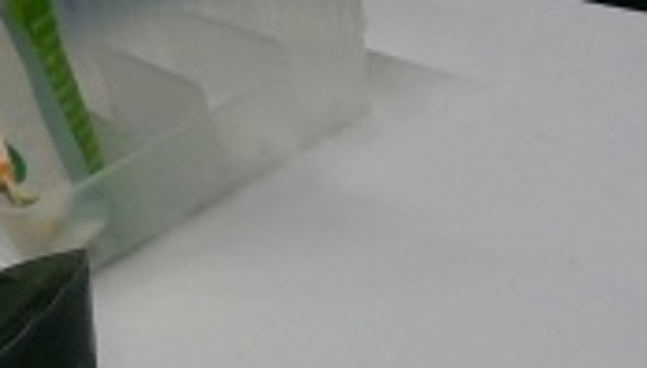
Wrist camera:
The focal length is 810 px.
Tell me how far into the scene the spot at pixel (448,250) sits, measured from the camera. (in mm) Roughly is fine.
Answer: Approx. 358 mm.
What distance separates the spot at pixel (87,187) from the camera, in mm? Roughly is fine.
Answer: Approx. 369 mm.
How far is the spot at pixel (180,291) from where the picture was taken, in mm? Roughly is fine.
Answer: Approx. 370 mm.
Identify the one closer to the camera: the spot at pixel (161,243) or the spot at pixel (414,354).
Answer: The spot at pixel (414,354).
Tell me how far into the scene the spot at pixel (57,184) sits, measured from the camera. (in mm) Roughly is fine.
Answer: Approx. 368 mm.
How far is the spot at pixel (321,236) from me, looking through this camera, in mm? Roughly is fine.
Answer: Approx. 386 mm.
